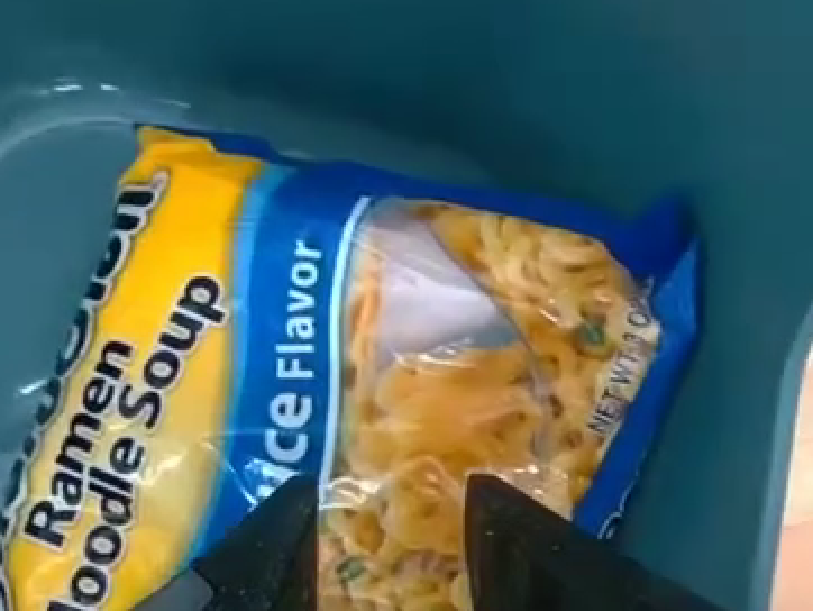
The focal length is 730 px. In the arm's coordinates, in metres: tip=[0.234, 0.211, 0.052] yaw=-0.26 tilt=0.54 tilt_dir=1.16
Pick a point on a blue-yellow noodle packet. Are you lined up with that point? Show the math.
Blue-yellow noodle packet: at (360, 391)
Where the gripper would land: (364, 505)
Gap right in the image ≈ 0.000 m
Gap up in the image ≈ 0.021 m
Image right, in the arm's axes = (cos(yaw), sin(yaw)) = (cos(-0.26), sin(-0.26)) = (0.966, -0.257)
Image up, in the arm's axes = (-sin(yaw), cos(yaw)) = (0.257, 0.966)
Move = gap right · image right + gap up · image up = 0.000 · (0.966, -0.257) + 0.021 · (0.257, 0.966) = (0.005, 0.020) m
Goal = tip + move = (0.234, 0.211) + (0.005, 0.020) = (0.239, 0.231) m
Distance to move = √(0.005² + 0.020²) = 0.021 m
Lined up (within 0.02 m)? 0.021 ≥ 0.02, so no
